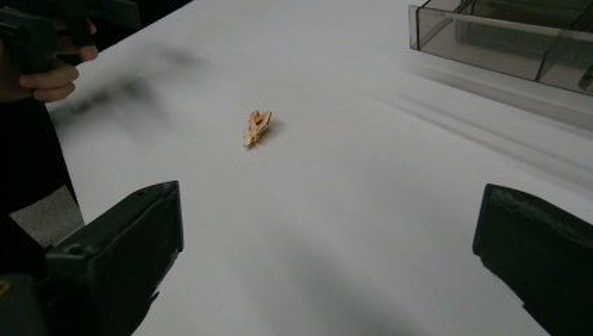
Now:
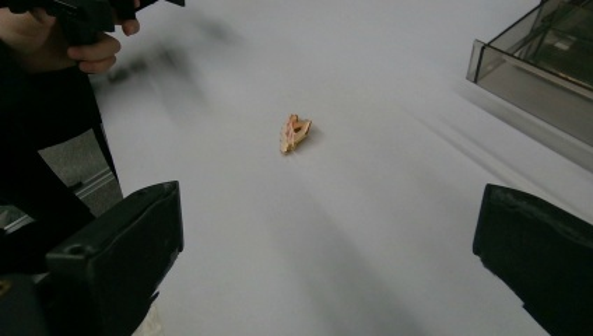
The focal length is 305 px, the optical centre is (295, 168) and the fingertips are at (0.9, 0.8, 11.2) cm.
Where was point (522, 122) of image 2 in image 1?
[471, 85]
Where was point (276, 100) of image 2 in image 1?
[236, 103]
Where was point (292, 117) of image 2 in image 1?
[253, 113]
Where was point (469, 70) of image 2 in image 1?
[410, 40]
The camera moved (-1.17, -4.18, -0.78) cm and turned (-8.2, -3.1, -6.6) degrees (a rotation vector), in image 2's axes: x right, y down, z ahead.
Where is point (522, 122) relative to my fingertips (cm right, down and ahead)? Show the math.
Match in image 1: (471, 85)
Lens distortion: small
Without the rotation = (471, 85) rotated by (8.2, 3.1, 6.6) degrees = (515, 56)
Parallax in y = 56 − 122 = -66 px
Pixels from centre = 56 − 168 = -112 px
Depth = (focal length × move down − pixels from centre × move ahead) ÷ parallax = (305 × (-4.18) − (-112) × (-0.78)) ÷ (-66) = (-1274.9 − 87.36) ÷ (-66) = -1362.26 ÷ (-66) = 20.6 cm
Right of the camera ≈ 15.5 cm
Down from the camera ≈ -3.2 cm
Offset = (right, down, depth) − fingertips = (15.5, -3.2, 20.6) − (0.9, 0.8, 11.2) = (14.6, -4.0, 9.4) cm
Would the fingertips close on that exact spot? no
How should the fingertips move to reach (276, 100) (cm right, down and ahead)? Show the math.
Match in image 1: (236, 103)
Lens distortion: small
Without the rotation = (236, 103) rotated by (8.2, 3.1, 6.6) degrees = (261, 51)
Parallax in y = 51 − 100 = -49 px
Pixels from centre = 51 − 168 = -117 px
Depth = (focal length × move down − pixels from centre × move ahead) ÷ parallax = (305 × (-4.18) − (-117) × (-0.78)) ÷ (-49) = (-1274.9 − 91.26) ÷ (-49) = -1366.16 ÷ (-49) = 27.9 cm
Right of the camera = (x − centre x) × depth ÷ focal length = (276 − 295) × 27.9 ÷ 305 = -1.7 cm
Down from the camera = (y − centre y) × depth ÷ focal length = (100 − 168) × 27.9 ÷ 305 = -6.2 cm
Offset = (right, down, depth) − fingertips = (-1.7, -6.2, 27.9) − (0.9, 0.8, 11.2) = (-2.6, -7.0, 16.7) cm
Would the fingertips close on that exact spot? no
